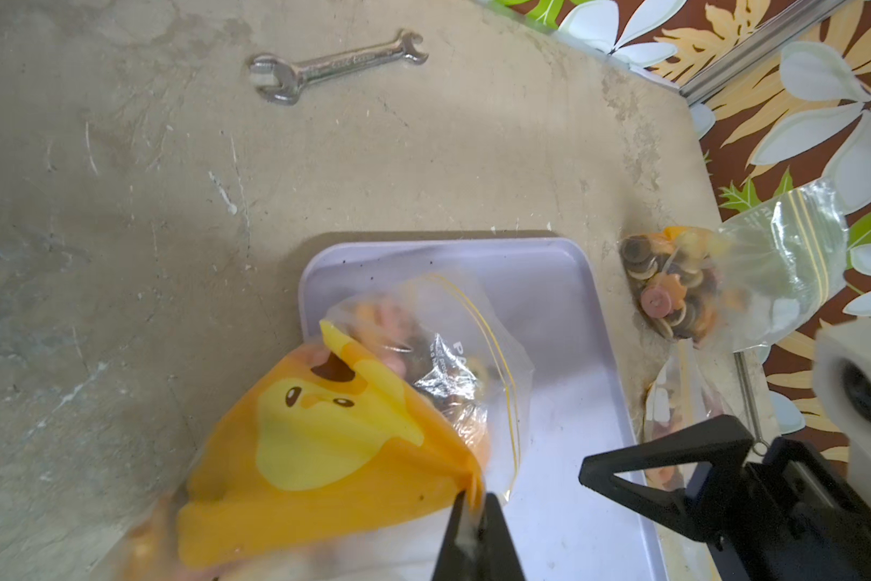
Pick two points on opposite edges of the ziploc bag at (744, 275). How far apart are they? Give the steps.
True span ≈ 13.4 cm
Opposite edges: (727, 219), (765, 344)
Span in the image = √((765 − 727)² + (344 − 219)²) = 131 px
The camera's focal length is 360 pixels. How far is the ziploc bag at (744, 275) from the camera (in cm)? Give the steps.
Depth = focal length × true span ÷ span in the image = 360 × 13.4 ÷ 131 = 36.8 cm
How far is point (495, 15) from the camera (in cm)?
38.5
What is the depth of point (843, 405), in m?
0.126
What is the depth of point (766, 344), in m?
0.374
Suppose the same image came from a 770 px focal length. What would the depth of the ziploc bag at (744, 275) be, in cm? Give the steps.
Depth = focal length × true span ÷ span in the image = 770 × 13.4 ÷ 131 = 78.8 cm
